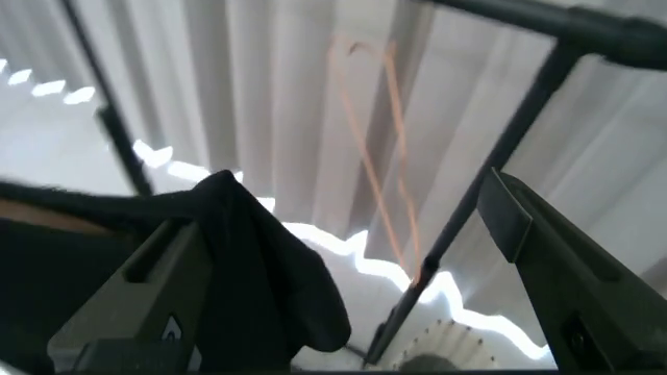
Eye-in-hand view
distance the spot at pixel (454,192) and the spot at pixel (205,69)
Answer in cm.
Straight line: 88.7 cm.
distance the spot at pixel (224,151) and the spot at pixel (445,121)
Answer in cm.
Straight line: 88.6 cm.
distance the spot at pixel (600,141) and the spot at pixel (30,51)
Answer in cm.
Straight line: 237.2 cm.
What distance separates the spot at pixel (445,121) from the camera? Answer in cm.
That's 85.0 cm.
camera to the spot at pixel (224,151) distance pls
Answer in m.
That's 1.363 m.
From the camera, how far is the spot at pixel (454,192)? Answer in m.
0.952 m.
